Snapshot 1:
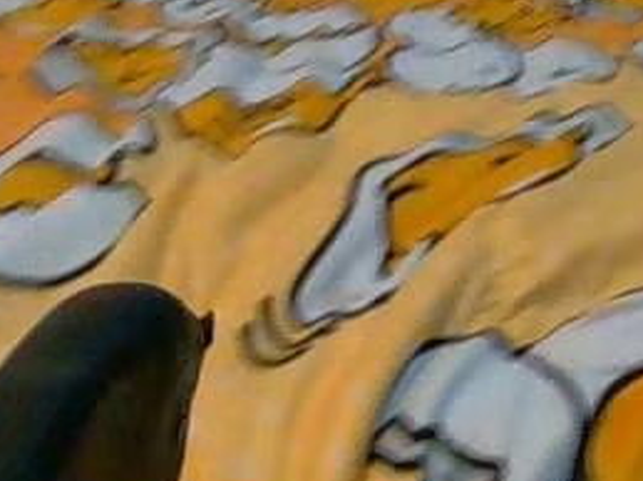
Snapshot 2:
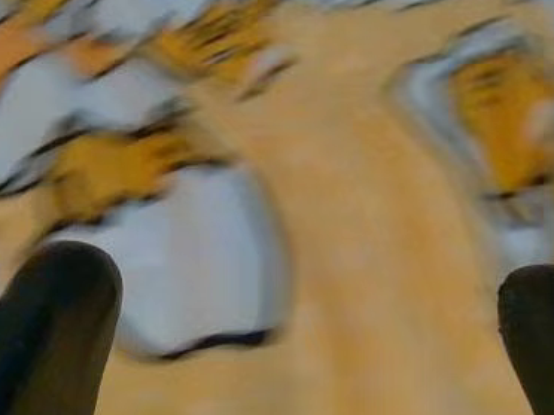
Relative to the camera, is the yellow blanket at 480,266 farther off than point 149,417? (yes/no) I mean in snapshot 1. Yes
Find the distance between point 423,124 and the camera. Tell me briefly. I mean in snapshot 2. Point 423,124 lies at roughly 37.0cm from the camera.
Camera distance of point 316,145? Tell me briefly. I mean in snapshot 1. Relative to the camera, point 316,145 sits at a depth of 64.3cm.
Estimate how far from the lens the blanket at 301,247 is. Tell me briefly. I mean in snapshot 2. In camera coordinates, the blanket at 301,247 has a depth of 28.0cm.
